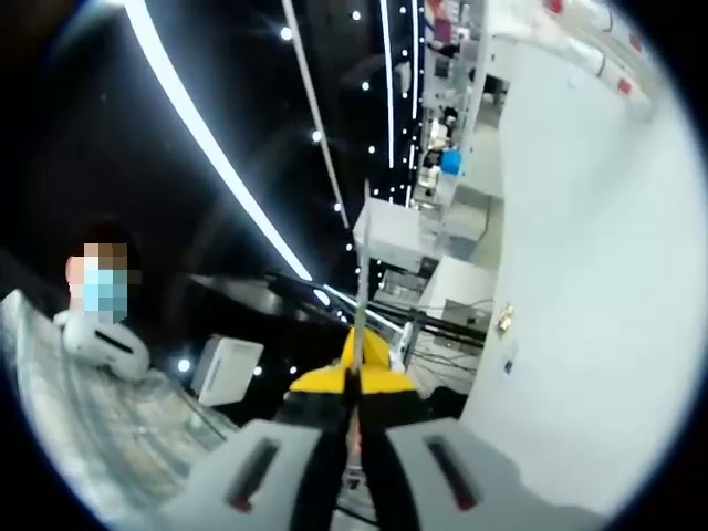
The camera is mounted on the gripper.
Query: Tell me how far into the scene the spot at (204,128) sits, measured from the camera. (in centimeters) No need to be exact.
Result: About 125 cm
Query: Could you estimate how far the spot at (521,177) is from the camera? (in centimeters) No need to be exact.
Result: About 45 cm
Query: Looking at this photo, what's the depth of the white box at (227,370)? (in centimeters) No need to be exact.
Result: About 215 cm
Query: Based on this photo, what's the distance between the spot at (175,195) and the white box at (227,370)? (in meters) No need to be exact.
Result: About 1.92 m
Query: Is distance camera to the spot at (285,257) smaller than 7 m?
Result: Yep
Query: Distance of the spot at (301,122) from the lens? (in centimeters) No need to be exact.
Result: About 255 cm
